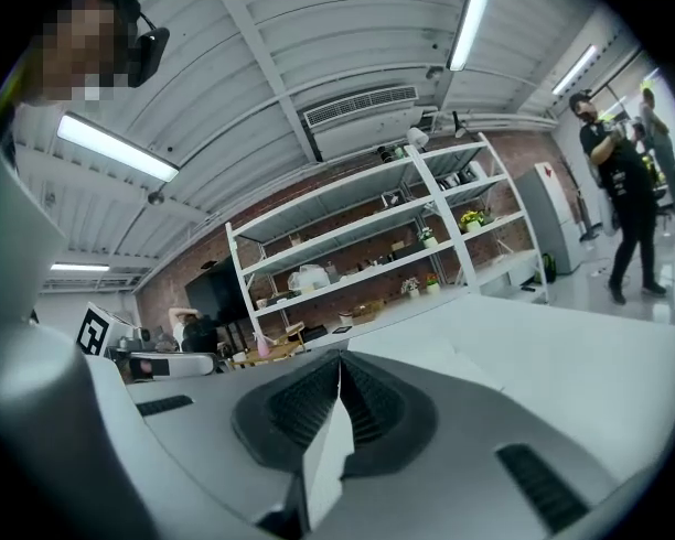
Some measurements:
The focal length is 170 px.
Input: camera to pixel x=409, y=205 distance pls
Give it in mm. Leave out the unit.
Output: 1301
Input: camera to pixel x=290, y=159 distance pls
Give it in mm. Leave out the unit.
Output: 2124
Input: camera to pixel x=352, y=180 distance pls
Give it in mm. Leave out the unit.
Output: 1391
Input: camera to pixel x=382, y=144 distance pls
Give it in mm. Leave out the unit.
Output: 1881
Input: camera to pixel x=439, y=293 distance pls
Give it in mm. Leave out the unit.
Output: 1389
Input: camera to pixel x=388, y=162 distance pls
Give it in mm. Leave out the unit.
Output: 1428
